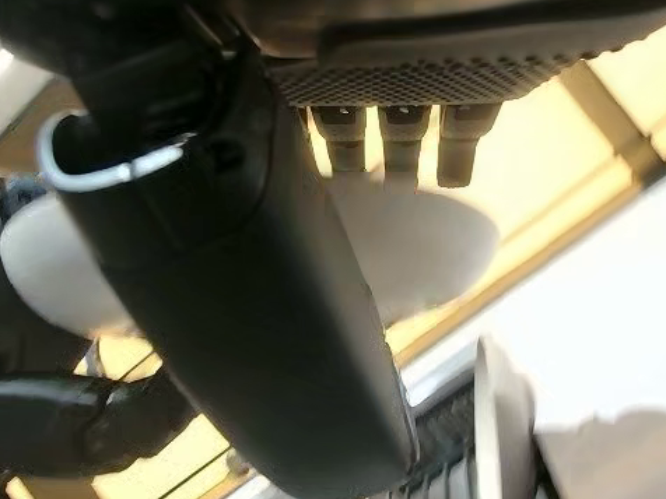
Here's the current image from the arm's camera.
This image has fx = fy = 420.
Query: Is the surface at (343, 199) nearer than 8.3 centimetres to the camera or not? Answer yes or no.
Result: no
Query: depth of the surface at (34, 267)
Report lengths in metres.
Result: The depth is 0.154 metres.
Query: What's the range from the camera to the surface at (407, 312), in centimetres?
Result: Roughly 16.7 centimetres.
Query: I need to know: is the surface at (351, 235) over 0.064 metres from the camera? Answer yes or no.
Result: yes
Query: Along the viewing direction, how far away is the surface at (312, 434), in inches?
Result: 2.8 inches from the camera.
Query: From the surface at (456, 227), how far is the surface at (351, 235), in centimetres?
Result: Estimated: 4.4 centimetres.
